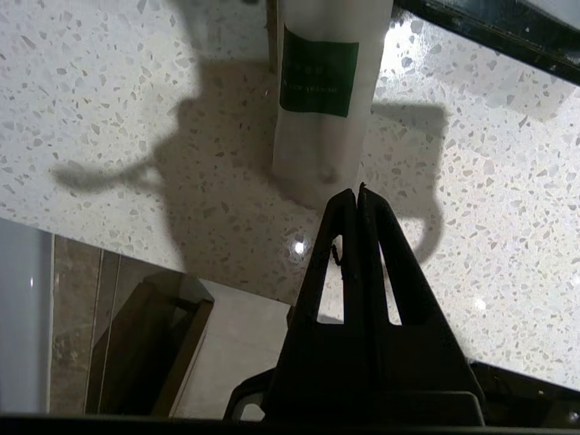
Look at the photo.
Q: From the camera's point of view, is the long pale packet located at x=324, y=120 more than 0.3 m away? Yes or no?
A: No.
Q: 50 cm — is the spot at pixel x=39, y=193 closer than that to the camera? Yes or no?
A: Yes.
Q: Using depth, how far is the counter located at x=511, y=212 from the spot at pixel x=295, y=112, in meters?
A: 0.119 m.
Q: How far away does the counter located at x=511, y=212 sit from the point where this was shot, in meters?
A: 0.182 m.
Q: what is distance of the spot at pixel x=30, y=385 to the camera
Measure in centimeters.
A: 65.2 cm.
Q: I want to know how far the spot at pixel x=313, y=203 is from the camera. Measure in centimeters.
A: 19.2 cm.
